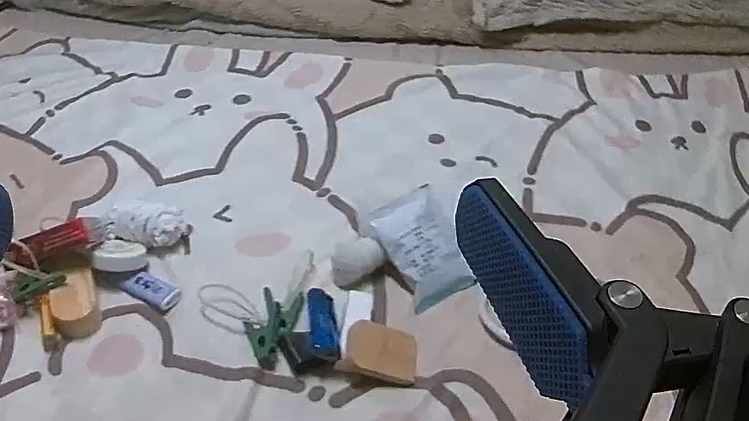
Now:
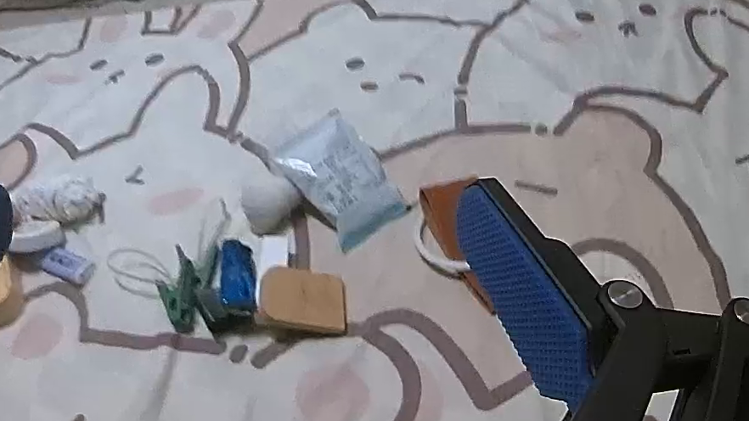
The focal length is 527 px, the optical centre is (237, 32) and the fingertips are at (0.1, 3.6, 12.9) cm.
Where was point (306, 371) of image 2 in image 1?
[377, 414]
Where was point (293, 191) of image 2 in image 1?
[380, 253]
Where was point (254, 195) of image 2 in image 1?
[345, 252]
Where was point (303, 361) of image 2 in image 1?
[375, 405]
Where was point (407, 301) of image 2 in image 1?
[468, 363]
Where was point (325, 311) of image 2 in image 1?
[399, 364]
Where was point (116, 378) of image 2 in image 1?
[198, 404]
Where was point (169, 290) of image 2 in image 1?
[256, 328]
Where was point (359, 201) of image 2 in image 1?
[439, 270]
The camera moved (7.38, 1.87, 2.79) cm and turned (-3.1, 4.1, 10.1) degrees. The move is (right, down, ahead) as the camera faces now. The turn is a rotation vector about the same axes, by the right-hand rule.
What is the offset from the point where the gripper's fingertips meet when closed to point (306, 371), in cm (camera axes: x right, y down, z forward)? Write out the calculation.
Match in image 1: (377, 414)
Lens distortion: too large to triangulate
Depth ≈ 26.5 cm
Right of the camera ≈ 4.1 cm
Down from the camera ≈ 20.2 cm
From the fingertips = (right, down, depth) − fingertips = (4.1, 20.2, 26.5) − (0.1, 3.6, 12.9) = (4.0, 16.6, 13.6) cm
Between the fingers? no
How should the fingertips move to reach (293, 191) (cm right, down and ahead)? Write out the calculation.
Match in image 1: (380, 253)
Lens distortion: too large to triangulate
Depth ≈ 37.8 cm
Right of the camera ≈ 4.2 cm
Down from the camera ≈ 11.9 cm
From the fingertips = (right, down, depth) − fingertips = (4.2, 11.9, 37.8) − (0.1, 3.6, 12.9) = (4.1, 8.3, 24.9) cm
Between the fingers? no
